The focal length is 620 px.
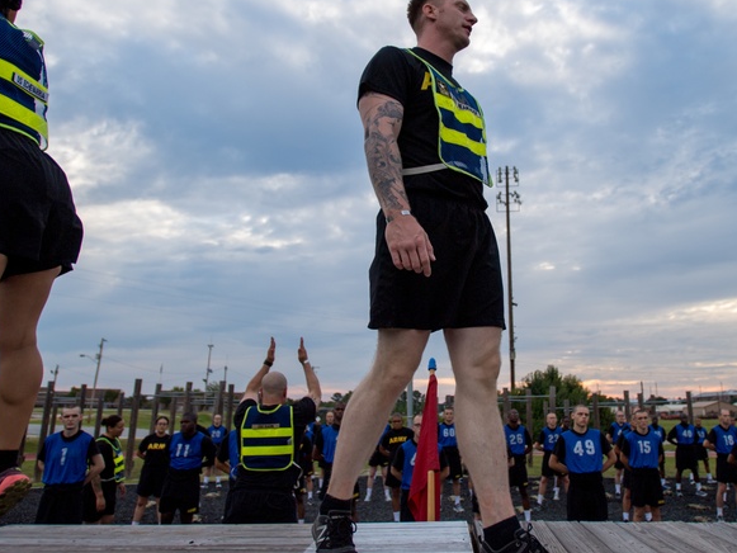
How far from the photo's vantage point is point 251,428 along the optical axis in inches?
289

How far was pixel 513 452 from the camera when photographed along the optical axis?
1427cm

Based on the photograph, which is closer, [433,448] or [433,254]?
[433,254]

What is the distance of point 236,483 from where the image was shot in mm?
7310

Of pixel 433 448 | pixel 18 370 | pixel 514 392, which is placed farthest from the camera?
pixel 514 392

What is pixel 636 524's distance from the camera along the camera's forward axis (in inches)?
110

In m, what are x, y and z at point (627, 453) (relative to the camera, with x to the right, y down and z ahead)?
(5.40, 3.64, 12.51)

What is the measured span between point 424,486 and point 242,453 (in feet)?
8.15

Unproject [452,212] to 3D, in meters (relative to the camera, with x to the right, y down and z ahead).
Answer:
(0.34, -0.26, 2.40)

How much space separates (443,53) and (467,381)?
150 cm

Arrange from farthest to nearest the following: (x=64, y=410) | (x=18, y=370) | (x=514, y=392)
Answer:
1. (x=514, y=392)
2. (x=64, y=410)
3. (x=18, y=370)

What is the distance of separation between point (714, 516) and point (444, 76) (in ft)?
49.7

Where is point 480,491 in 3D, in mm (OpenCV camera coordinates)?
(399, 737, 2165)

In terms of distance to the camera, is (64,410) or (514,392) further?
(514,392)

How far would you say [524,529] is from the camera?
6.92 feet

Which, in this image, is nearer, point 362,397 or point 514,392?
point 362,397

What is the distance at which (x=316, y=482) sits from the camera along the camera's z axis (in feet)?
70.7

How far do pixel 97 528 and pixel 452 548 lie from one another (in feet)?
5.02

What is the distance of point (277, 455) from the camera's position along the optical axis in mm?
7229

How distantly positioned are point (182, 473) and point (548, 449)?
7823 mm

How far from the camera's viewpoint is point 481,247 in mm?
2431

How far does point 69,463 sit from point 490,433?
851 cm

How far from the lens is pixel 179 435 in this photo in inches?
469
